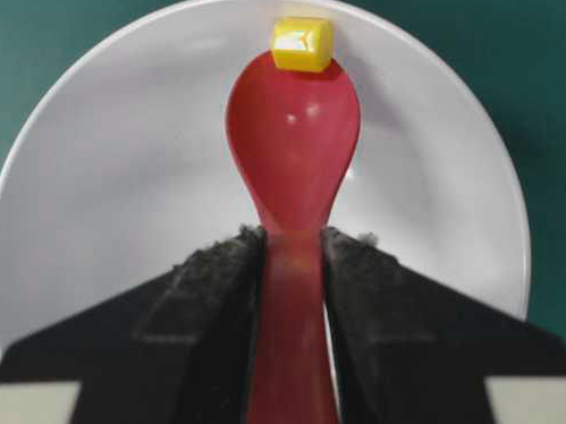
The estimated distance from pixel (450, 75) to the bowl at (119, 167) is 11.4 centimetres.
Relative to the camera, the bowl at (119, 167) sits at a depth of 25.2 centimetres.
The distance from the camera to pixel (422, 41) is 28.4 centimetres.
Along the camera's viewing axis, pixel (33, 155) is 22.7 centimetres out.
